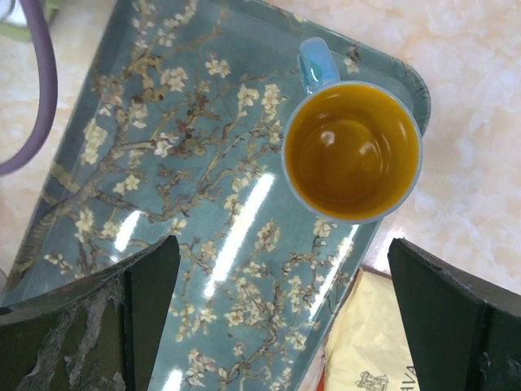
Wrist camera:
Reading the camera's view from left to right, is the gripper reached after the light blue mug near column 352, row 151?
no
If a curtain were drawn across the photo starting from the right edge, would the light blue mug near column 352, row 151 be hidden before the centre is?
yes
